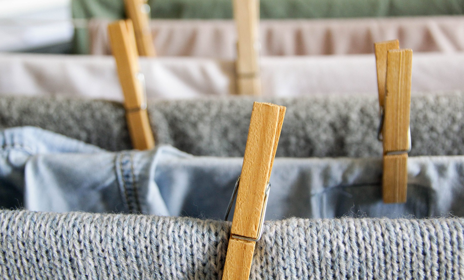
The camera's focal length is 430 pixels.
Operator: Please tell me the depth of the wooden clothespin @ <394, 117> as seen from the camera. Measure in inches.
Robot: About 7.6 in.
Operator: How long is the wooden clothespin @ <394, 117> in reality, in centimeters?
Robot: About 7.2 cm.
